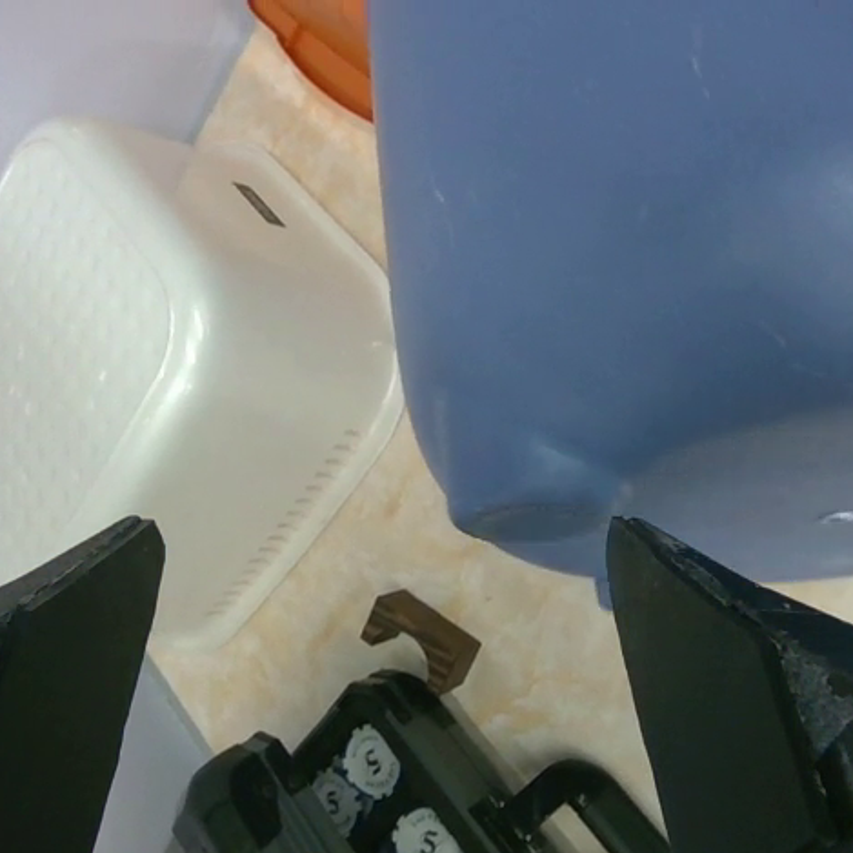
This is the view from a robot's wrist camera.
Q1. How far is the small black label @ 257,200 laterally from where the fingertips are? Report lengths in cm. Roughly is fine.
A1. 8 cm to the left, roughly.

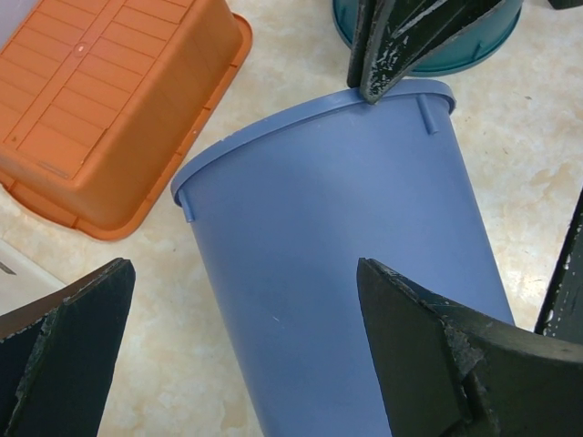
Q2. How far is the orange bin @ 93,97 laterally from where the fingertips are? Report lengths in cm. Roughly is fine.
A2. 17 cm to the left, roughly.

